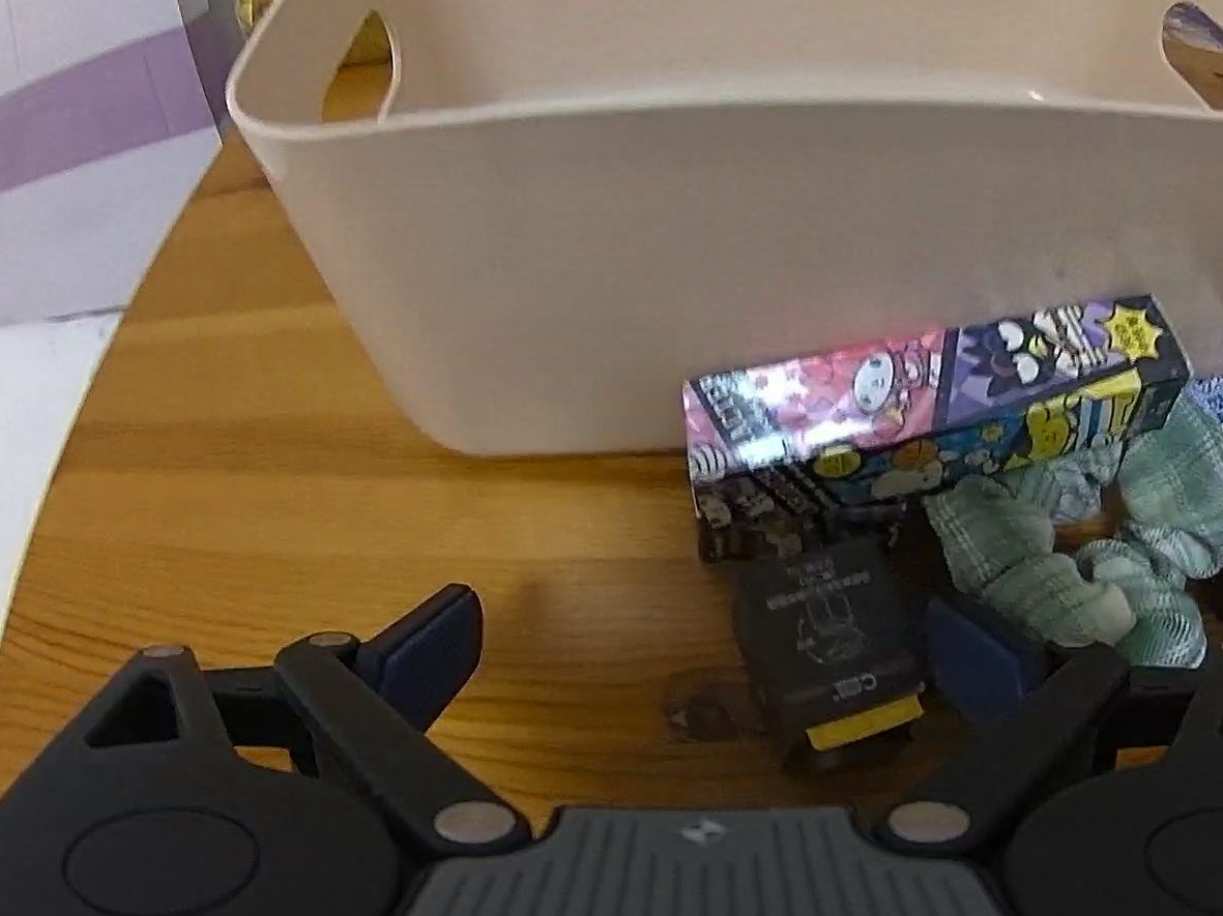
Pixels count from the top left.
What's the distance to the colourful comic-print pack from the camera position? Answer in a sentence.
It's roughly 0.155 m from the lens.
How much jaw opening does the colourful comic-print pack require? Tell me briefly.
0.033 m, roughly.
